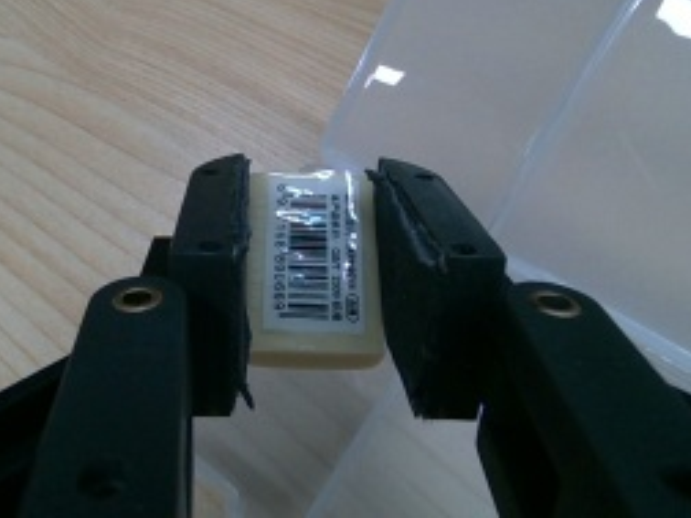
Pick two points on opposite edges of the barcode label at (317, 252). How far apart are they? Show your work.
Physical size ≈ 1.4 cm
Edge pixels: (270, 252), (357, 252)
Apparent size = 357 - 270 = 87 px
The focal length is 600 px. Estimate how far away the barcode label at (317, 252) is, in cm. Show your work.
Distance from the camera = focal length * physical size / apparent size = 600 * 1.4 / 87 = 9.7 cm
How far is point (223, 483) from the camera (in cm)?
12.1
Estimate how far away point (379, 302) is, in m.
0.093
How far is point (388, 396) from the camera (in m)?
0.130
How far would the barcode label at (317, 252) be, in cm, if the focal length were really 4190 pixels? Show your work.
Distance from the camera = focal length * physical size / apparent size = 4190 * 1.4 / 87 = 67.4 cm
